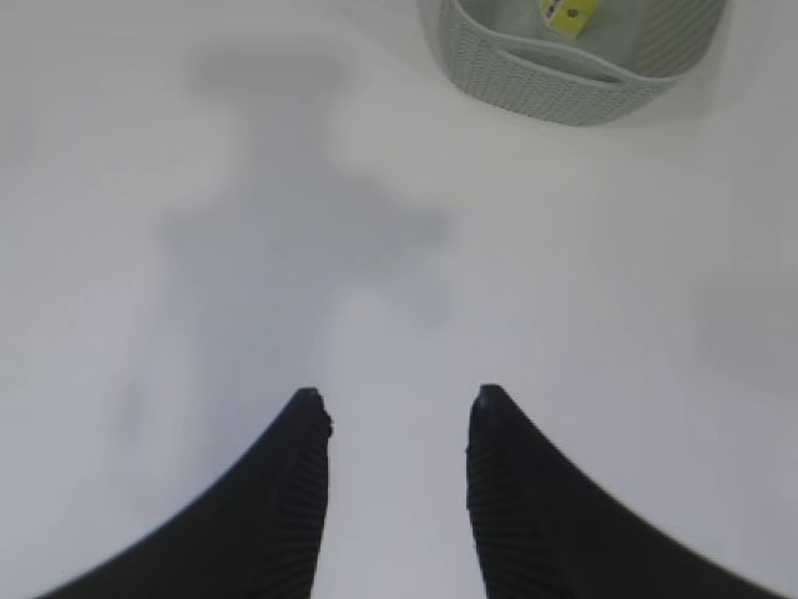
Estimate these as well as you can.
the basket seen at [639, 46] left/right of gripper: right
EE vertical move in image to aim at the basket: up
